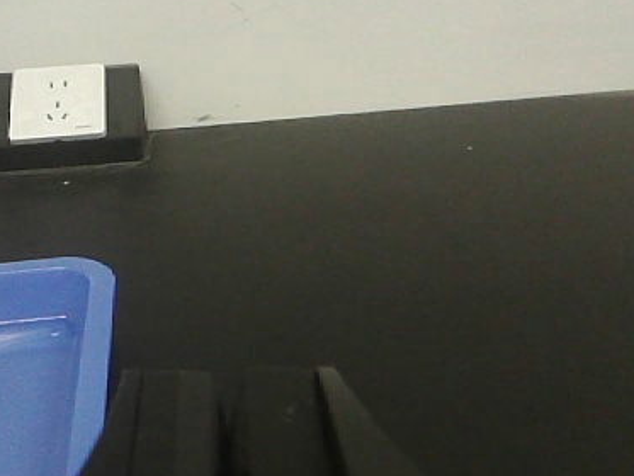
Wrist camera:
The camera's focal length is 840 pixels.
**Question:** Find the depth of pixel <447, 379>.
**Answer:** 438 mm

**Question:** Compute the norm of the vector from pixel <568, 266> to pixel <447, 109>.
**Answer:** 320 mm

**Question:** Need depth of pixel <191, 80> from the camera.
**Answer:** 802 mm

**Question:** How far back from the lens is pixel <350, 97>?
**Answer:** 832 mm

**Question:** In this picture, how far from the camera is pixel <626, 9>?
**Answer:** 833 mm

